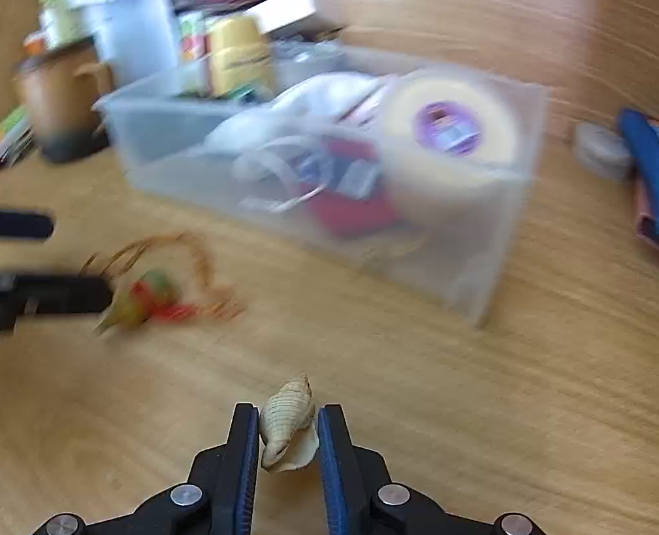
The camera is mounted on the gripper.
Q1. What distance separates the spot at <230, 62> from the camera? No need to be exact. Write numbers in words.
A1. Two hundred seventy-two millimetres

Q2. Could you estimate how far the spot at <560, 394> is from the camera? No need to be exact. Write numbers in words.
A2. One hundred fifty millimetres

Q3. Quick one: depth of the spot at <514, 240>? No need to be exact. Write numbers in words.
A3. Two hundred twenty-seven millimetres

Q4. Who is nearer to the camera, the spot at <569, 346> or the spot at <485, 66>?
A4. The spot at <569, 346>

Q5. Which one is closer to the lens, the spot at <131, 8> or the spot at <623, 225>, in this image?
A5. The spot at <623, 225>

